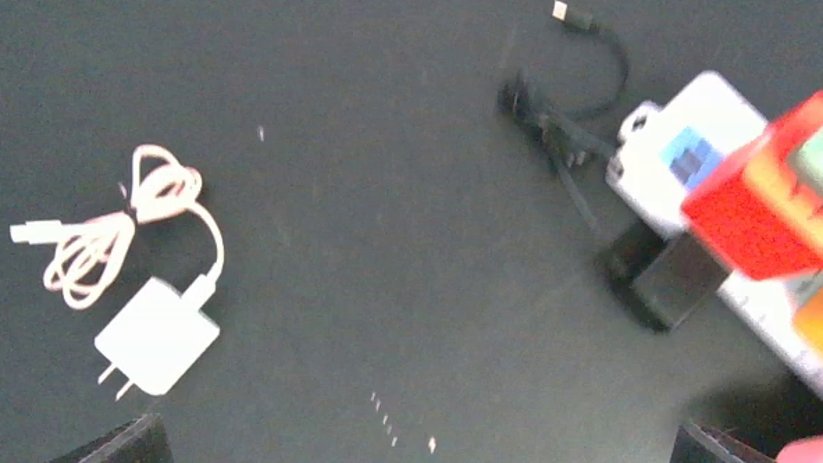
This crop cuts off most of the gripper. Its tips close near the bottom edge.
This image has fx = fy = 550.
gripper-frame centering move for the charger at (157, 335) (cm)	13.4 left, 7.9 down
